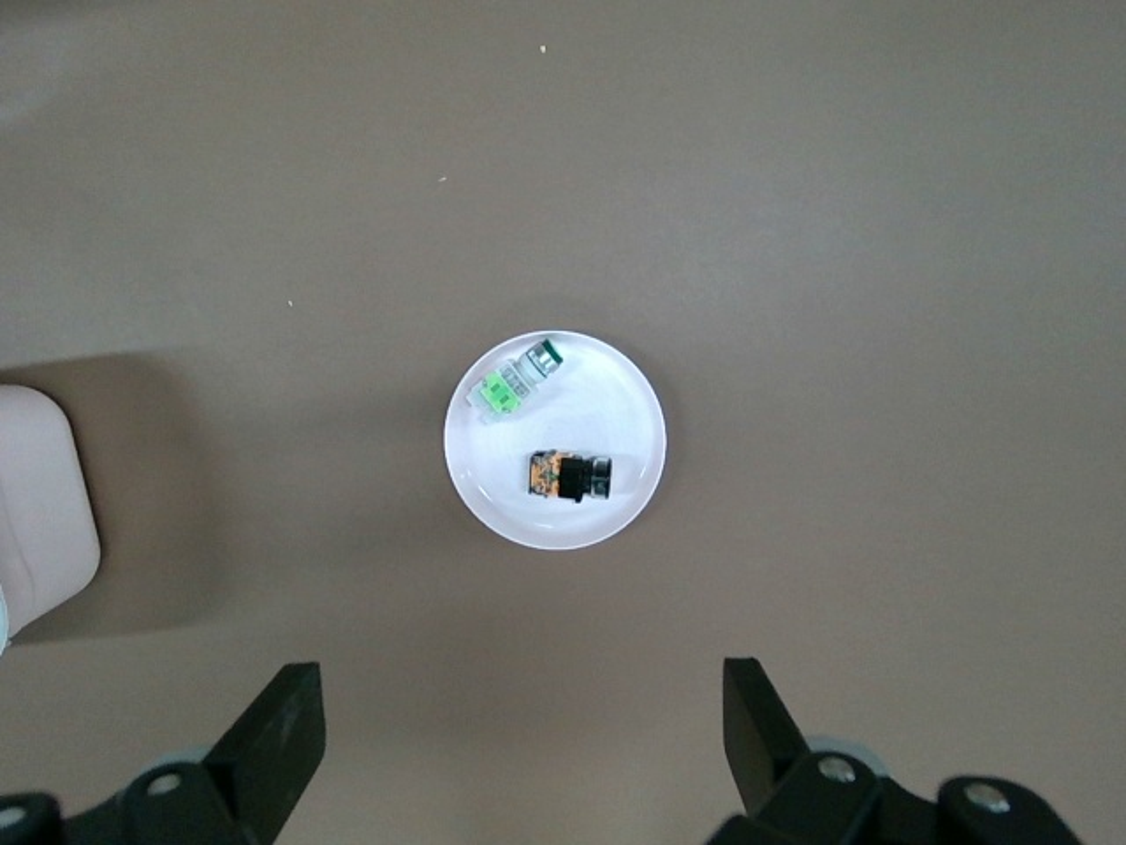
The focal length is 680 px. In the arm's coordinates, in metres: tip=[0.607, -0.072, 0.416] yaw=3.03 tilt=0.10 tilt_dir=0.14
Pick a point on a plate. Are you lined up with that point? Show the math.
Plate: pixel (595, 405)
Going straight down, the gripper lands at: (594, 428)
Error right in the picture ≈ 0.001 m
Error up in the picture ≈ 0.019 m
Picture right, in the arm's axes = (cos(yaw), sin(yaw)) = (cos(3.03), sin(3.03)) = (-0.994, 0.111)
Picture up, in the arm's axes = (-sin(yaw), cos(yaw)) = (-0.111, -0.994)
Move = error right × picture right + error up × picture up = 0.001 × (-0.994, 0.111) + 0.019 × (-0.111, -0.994) = (-0.003, -0.019) m
Goal = tip + move = (0.607, -0.072) + (-0.003, -0.019) = (0.604, -0.091) m
Length of the move = √((-0.003)² + (-0.019)²) = 0.019 m
Lined up (within 0.02 m)? 0.019 < 0.02, so yes
